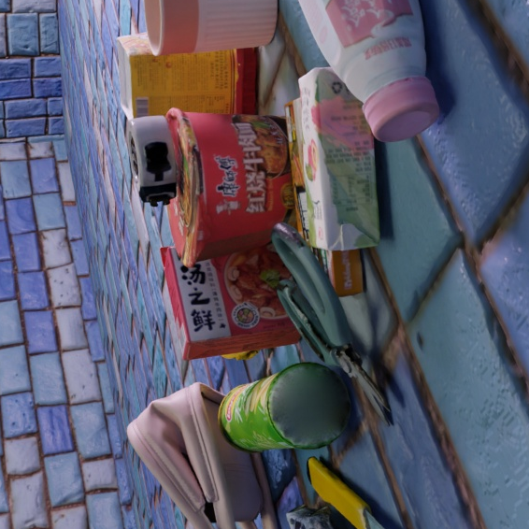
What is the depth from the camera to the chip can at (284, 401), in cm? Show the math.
Edge pixels: (226, 437), (347, 389)
Physical size parallel to the image plane ≈ 11.9 cm
Size in pixels = √((347 - 226)² + (437 - 389)²) = 130 px
Focal length ≈ 860 px
Distance = focal length × physical size / size in pixels = 860 × 11.9 / 130 = 78.7 cm
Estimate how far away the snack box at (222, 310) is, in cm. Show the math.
Edge pixels: (170, 329), (297, 329)
Physical size parallel to the image plane ≈ 12.0 cm
Size in pixels = 297 - 170 = 127 px
Distance = focal length × physical size / size in pixels = 860 × 12.0 / 127 = 81.3 cm
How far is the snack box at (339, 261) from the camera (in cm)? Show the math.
Edge pixels: (284, 104), (360, 294)
Physical size parallel to the image plane ≈ 15.9 cm
Size in pixels = √((360 - 284)² + (294 - 104)²) = 205 px
Distance = focal length × physical size / size in pixels = 860 × 15.9 / 205 = 66.7 cm
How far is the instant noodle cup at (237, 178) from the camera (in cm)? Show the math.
Edge pixels: (189, 112), (189, 268)
Physical size parallel to the image plane ≈ 13.7 cm
Size in pixels = 268 - 112 = 156 px
Distance = focal length × physical size / size in pixels = 860 × 13.7 / 156 = 75.5 cm
